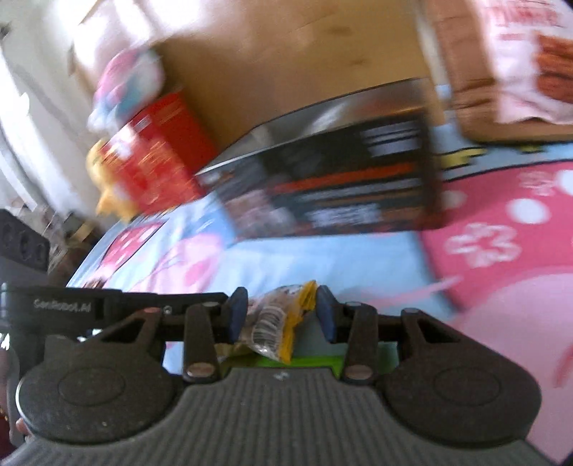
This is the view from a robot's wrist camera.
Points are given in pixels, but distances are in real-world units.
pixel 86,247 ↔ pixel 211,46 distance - 67.8 centimetres
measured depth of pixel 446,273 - 13.0 centimetres
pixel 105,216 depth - 71.9 centimetres
